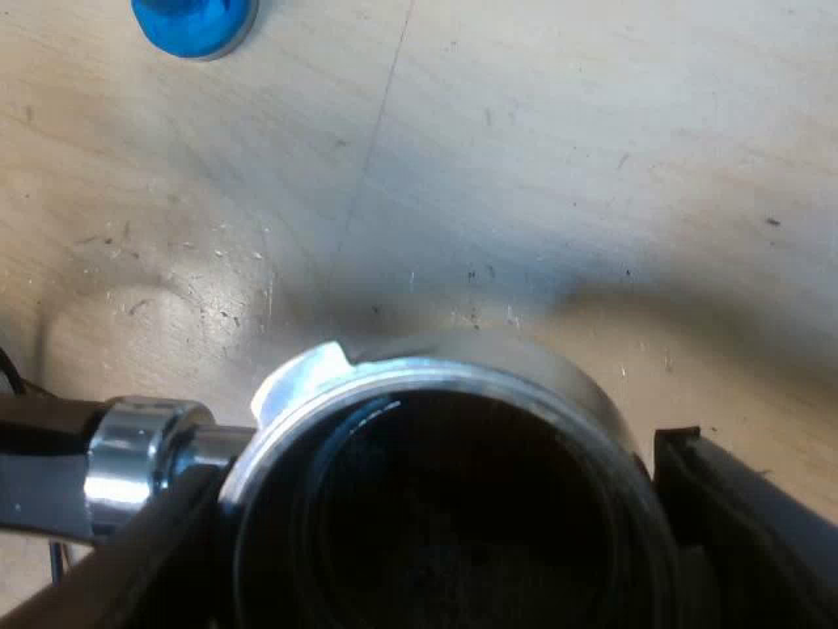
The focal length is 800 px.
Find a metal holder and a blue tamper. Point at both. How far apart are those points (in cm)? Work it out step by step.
Metal holder: at (432, 380), depth: about 9.7 cm
Blue tamper: at (194, 24), depth: about 30.3 cm
Gap across the image: about 15.0 cm
Depth gap = 30.3 - 9.7 = 20.6 cm
Distance = sqrt(gap across the image^2 + depth gap^2) = sqrt(15.0^2 + 20.6^2) = 25.5 cm
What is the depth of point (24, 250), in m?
0.351
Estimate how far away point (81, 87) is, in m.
0.338
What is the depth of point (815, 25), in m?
0.263
